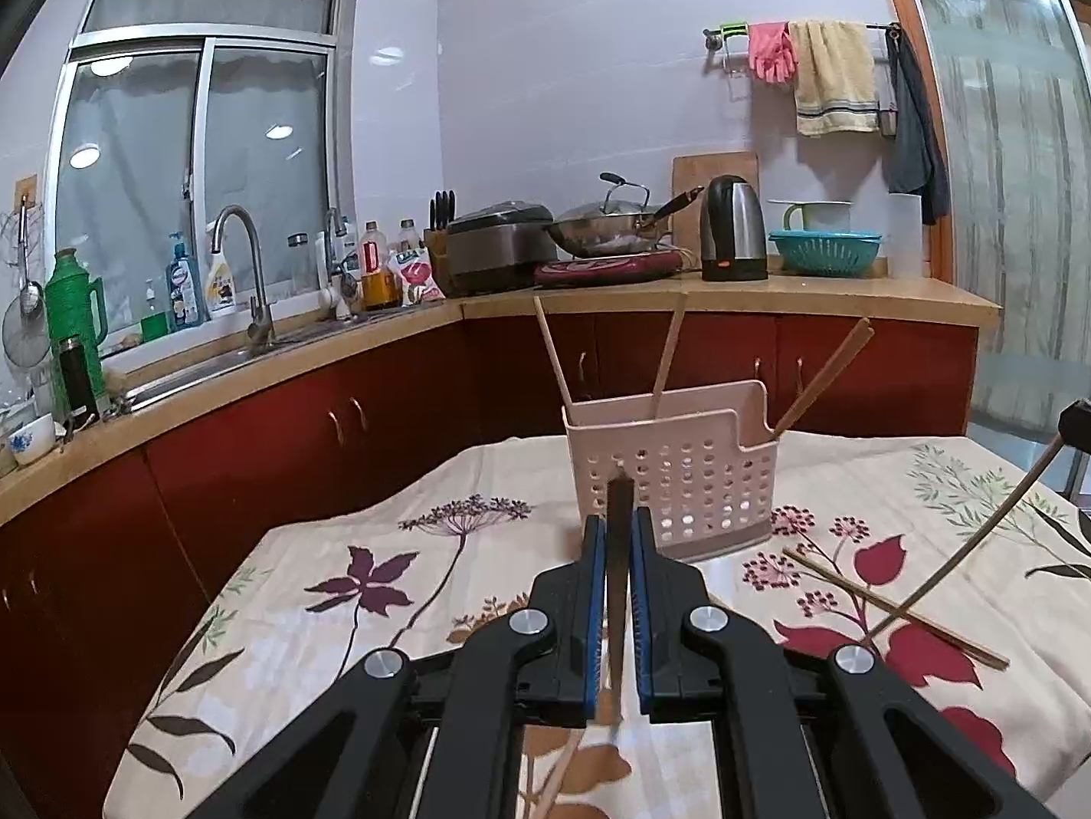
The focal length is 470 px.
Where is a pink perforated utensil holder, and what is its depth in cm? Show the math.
Position in the image: (699, 464)
Edges: (575, 489), (776, 463)
Size in the image = sqrt((776 - 575)^2 + (489 - 463)^2) = 203 px
Physical size ≈ 18.0 cm
Distance = focal length * physical size / size in the image = 470 * 18.0 / 203 = 41.7 cm
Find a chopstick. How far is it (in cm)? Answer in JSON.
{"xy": [946, 633], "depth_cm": 26.8}
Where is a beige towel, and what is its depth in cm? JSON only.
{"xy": [835, 83], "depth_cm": 89.8}
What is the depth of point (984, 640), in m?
0.25
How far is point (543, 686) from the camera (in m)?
0.07
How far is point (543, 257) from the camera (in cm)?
121.5
